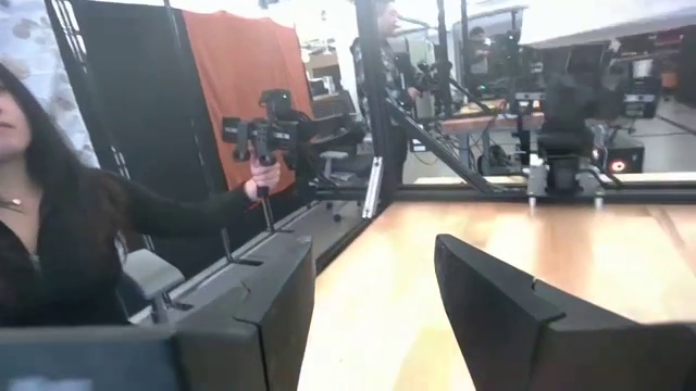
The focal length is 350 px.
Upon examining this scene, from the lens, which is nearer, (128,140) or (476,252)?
(476,252)

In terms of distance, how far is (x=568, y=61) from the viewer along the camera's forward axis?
0.53 meters

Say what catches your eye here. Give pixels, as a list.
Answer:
- person (65, 239)

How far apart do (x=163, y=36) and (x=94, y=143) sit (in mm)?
829

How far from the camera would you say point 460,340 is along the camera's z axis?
0.294ft

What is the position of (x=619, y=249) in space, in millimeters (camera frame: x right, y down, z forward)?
(393, 77, 503)

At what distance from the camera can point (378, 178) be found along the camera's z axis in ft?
2.65

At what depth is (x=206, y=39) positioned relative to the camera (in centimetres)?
250.8

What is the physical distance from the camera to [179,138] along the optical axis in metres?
2.35

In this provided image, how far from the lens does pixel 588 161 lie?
64.7 cm

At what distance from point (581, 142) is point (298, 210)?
9.656ft

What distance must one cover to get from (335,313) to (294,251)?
0.39 meters

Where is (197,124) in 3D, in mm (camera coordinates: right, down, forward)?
(-1037, -498, 2449)

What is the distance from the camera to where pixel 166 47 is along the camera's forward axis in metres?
2.25

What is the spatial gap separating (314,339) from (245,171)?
2.54 metres

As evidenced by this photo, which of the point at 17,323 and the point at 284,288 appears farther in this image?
the point at 17,323

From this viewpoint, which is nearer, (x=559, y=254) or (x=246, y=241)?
(x=559, y=254)

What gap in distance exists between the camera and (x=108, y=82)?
197.1cm
